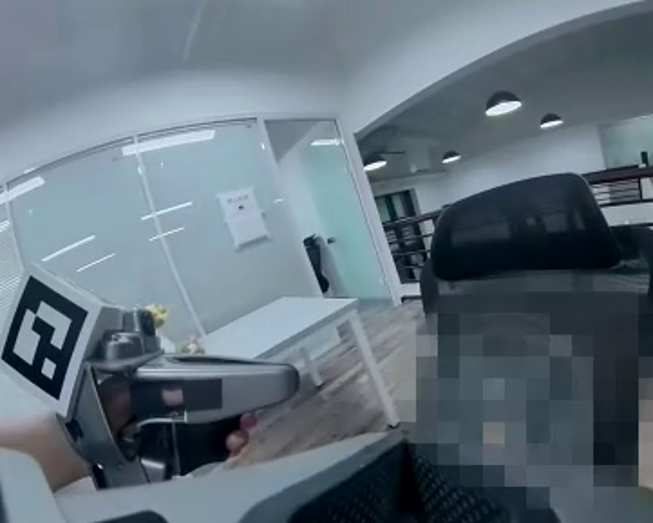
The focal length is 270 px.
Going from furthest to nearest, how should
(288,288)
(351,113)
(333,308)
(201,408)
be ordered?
1. (351,113)
2. (288,288)
3. (333,308)
4. (201,408)

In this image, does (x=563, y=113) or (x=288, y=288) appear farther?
(x=563, y=113)

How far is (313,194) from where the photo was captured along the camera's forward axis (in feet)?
12.163

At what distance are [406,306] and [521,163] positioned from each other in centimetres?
406.0

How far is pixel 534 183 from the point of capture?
0.376 m

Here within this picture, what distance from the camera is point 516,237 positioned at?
0.406m

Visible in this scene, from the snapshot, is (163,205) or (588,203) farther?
(163,205)

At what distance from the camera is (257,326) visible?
4.753ft

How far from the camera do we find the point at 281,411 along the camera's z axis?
6.372 ft

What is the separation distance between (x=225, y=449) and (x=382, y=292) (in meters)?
3.246

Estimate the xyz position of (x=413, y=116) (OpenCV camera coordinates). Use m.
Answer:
(1.372, -2.575, 4.415)

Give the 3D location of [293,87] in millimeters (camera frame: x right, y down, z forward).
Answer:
(-422, -1832, 2808)

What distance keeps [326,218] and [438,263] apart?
318.5cm

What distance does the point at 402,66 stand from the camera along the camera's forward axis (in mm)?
2444

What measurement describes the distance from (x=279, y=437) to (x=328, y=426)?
35.9 cm

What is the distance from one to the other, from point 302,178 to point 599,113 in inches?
196.98

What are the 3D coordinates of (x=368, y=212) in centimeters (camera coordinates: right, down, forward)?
(46.5, -57.3, 316.6)

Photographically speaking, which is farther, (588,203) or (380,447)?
(588,203)

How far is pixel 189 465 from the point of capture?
0.566ft

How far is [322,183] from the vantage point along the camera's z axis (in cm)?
348.9

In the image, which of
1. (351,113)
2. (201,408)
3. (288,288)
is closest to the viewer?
(201,408)

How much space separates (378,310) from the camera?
10.690 ft

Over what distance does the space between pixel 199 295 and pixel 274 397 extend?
2283 mm
